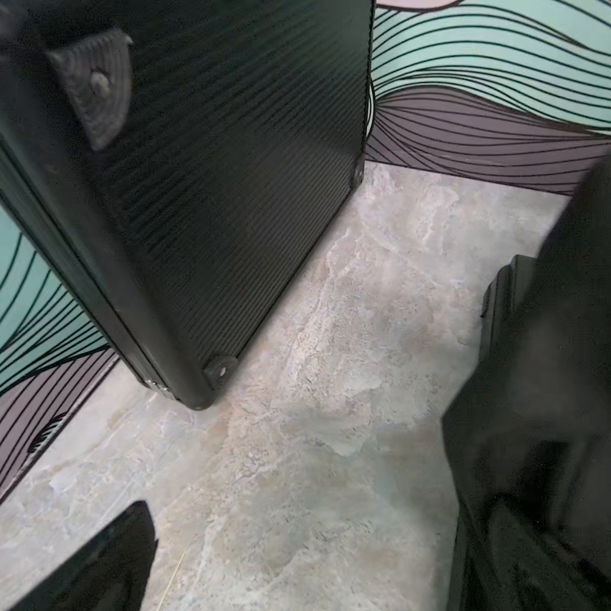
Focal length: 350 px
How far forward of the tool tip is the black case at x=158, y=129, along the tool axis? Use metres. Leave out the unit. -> 0.084
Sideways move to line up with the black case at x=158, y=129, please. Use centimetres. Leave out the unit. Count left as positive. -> +6.2
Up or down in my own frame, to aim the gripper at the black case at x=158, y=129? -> up
